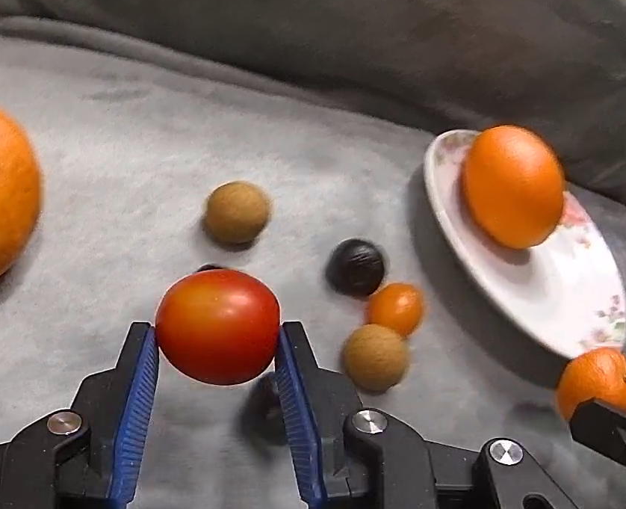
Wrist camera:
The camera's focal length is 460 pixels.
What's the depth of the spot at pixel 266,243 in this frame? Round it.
The spot at pixel 266,243 sits about 21cm away.
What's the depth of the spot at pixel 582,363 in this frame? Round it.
The spot at pixel 582,363 sits about 17cm away.
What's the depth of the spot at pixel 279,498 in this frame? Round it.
The spot at pixel 279,498 sits about 14cm away.
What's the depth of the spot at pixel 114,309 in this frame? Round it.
The spot at pixel 114,309 sits about 16cm away.
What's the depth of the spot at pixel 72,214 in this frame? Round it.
The spot at pixel 72,214 sits about 17cm away.
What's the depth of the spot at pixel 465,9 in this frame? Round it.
The spot at pixel 465,9 sits about 26cm away.
